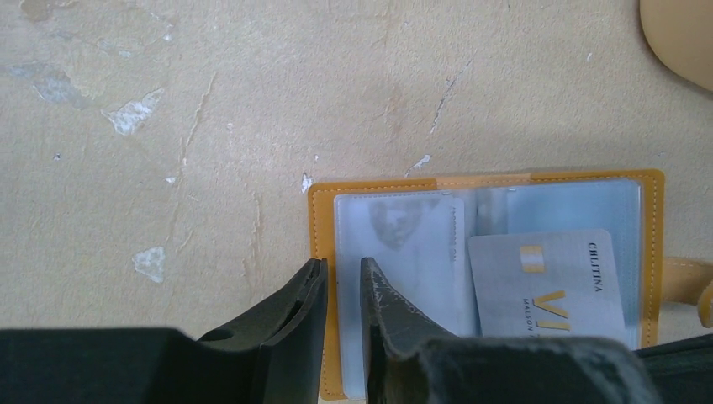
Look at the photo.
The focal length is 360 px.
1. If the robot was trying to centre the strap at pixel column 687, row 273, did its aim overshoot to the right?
no
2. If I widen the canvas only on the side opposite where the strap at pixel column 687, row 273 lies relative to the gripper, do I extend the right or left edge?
left
